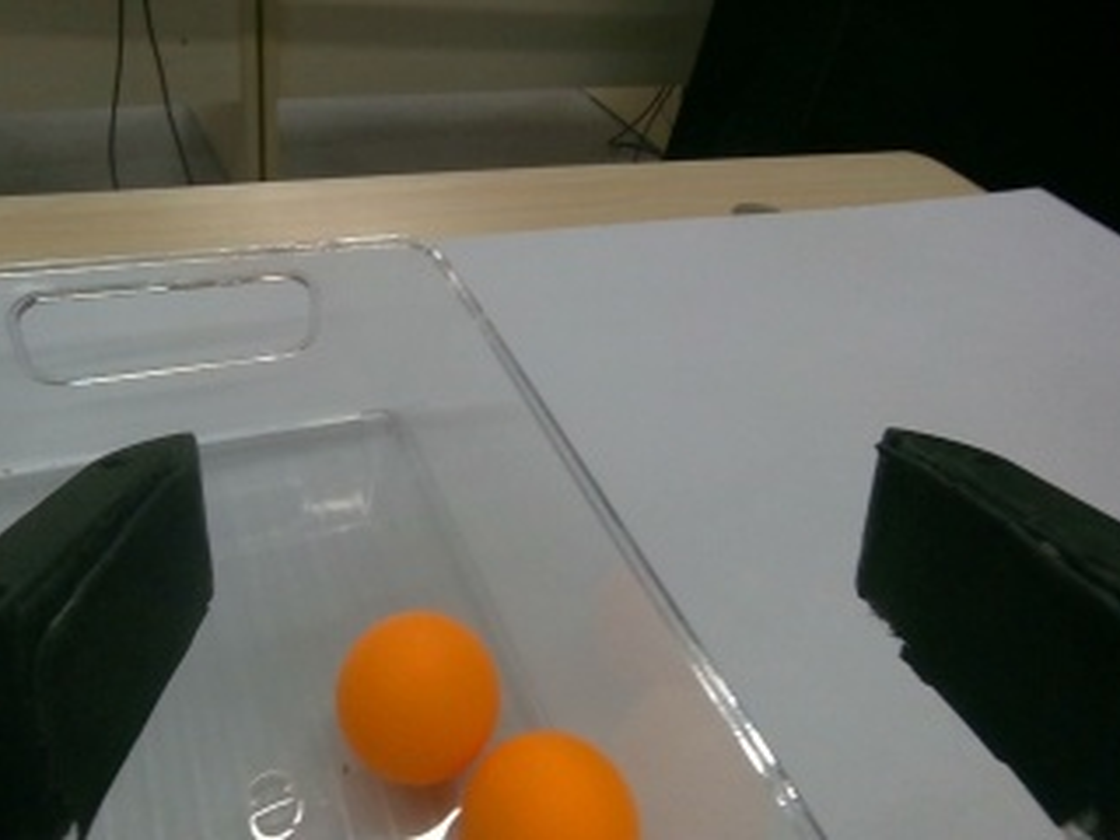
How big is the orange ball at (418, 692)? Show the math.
Physical span ≈ 3.8 cm
Edges: (418, 614), (418, 782)
Span in pixels = 782 - 614 = 168 px
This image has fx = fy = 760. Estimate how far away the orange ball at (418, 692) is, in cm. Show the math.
Depth = focal length × physical span / span in pixels = 760 × 3.8 / 168 = 17.2 cm
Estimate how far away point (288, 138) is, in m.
1.80
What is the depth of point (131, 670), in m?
0.07
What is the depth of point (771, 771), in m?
0.14
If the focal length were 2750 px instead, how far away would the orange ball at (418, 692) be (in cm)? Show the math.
Depth = focal length × physical span / span in pixels = 2750 × 3.8 / 168 = 62.2 cm
